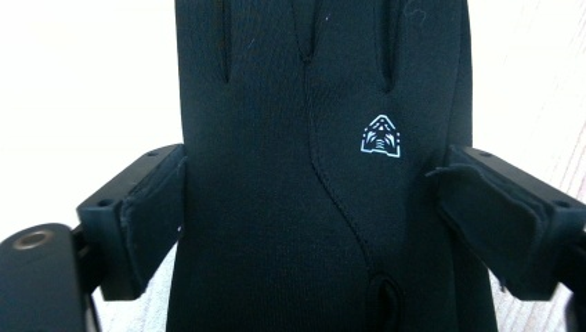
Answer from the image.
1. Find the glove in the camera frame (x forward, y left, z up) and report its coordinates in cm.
(9.7, -1.1, 2.7)
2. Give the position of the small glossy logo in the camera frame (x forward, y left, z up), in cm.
(9.6, -2.8, 1.0)
